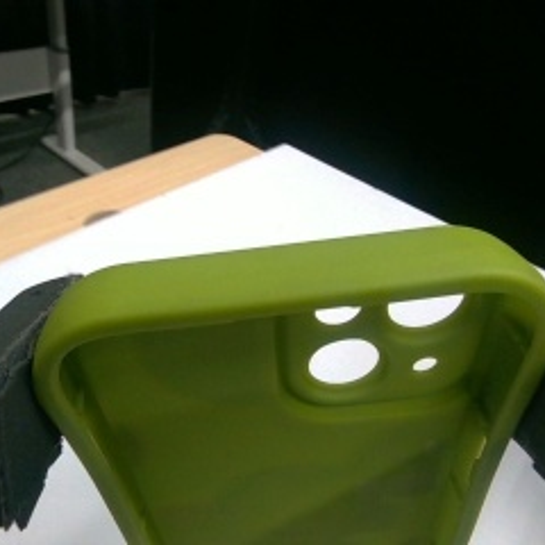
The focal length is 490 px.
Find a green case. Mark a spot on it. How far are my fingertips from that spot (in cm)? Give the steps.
Where the fingertips would meet: pixel (281, 300), depth ≈ 11.2 cm
Green case: pixel (237, 450), depth ≈ 9.1 cm
Ahead = object depth − fingertip depth = 9.1 − 11.2 = -2.1 cm
Right of the fingertips ≈ -1.0 cm
Down from the fingertips ≈ 2.6 cm
Total distance = √(ahead² + right² + down²) = √((-2.1)² + (-1.0)² + 2.6²) = 3.5 cm
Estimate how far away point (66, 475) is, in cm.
25.6
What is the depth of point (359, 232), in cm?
47.8
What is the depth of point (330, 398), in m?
0.085
